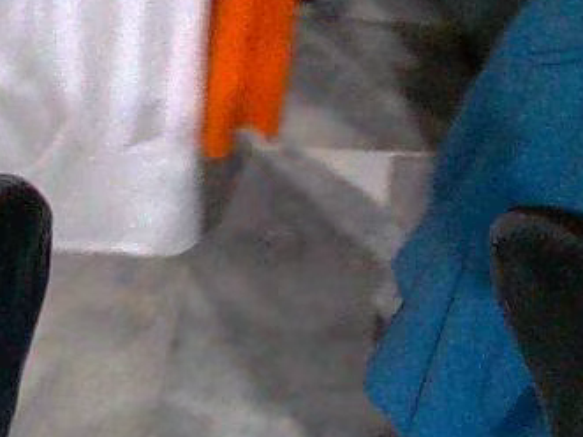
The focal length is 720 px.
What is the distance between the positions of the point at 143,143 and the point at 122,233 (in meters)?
0.115

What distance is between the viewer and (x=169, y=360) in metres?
0.800

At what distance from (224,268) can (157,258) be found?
3.29 inches

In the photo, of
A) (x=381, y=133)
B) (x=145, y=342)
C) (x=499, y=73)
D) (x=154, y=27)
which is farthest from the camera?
(x=381, y=133)

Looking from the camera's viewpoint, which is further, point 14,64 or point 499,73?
point 14,64

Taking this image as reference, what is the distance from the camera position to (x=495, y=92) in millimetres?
454

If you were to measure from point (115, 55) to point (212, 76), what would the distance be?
84mm

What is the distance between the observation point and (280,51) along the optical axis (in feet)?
1.902

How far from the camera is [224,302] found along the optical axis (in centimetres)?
85.2

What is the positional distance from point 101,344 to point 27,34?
0.367 m

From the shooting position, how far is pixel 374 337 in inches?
34.07

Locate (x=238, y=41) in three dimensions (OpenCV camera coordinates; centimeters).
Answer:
(-4.4, -14.4, 56.8)

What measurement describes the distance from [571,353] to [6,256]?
6.7 centimetres

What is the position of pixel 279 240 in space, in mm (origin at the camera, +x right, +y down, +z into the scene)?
(-18, 28, 910)

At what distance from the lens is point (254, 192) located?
942mm

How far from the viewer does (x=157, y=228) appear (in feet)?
2.341

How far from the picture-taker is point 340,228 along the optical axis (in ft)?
3.075

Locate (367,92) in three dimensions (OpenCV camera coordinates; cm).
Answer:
(11.2, -19.1, 108.1)

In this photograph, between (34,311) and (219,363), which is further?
(219,363)

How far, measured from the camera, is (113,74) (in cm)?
60.0

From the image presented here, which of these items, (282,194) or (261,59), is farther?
(282,194)

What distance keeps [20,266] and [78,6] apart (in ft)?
1.740

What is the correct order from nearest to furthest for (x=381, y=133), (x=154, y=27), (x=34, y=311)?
(x=34, y=311) < (x=154, y=27) < (x=381, y=133)
